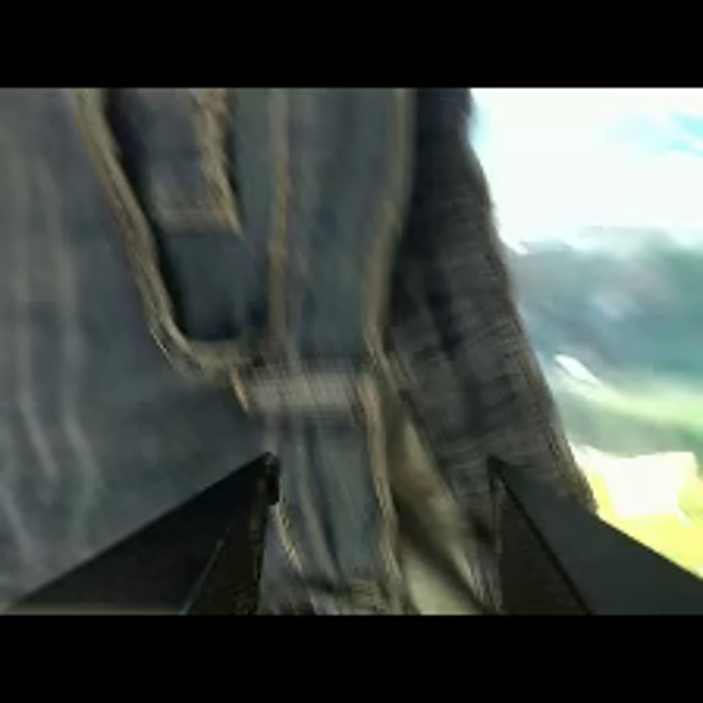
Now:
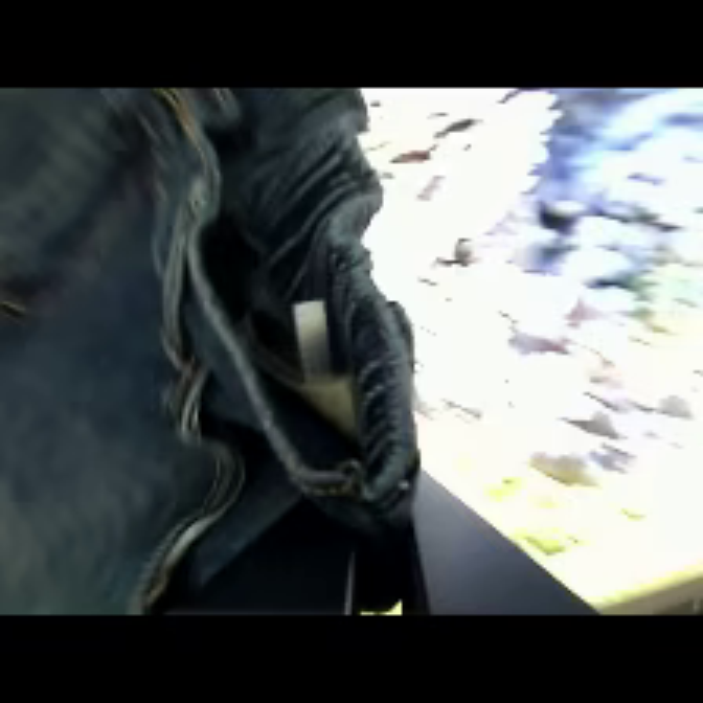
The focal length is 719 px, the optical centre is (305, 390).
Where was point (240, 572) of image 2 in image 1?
on the gripper
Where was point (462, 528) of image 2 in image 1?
on the gripper
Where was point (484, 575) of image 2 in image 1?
on the gripper
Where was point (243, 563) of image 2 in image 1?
on the gripper
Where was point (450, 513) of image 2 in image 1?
on the gripper
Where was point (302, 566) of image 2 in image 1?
on the gripper
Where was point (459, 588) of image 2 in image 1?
on the gripper
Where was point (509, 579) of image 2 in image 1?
on the gripper
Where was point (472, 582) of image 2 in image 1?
on the gripper
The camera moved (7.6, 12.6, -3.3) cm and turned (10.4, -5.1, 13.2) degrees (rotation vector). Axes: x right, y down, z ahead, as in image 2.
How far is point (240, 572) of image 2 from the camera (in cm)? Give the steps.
Match in image 1: it moves with the camera, so can't triangulate
Depth by eye ≈ 10.9 cm
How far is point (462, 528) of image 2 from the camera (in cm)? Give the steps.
Match in image 1: it moves with the camera, so can't triangulate
Depth by eye ≈ 12.5 cm
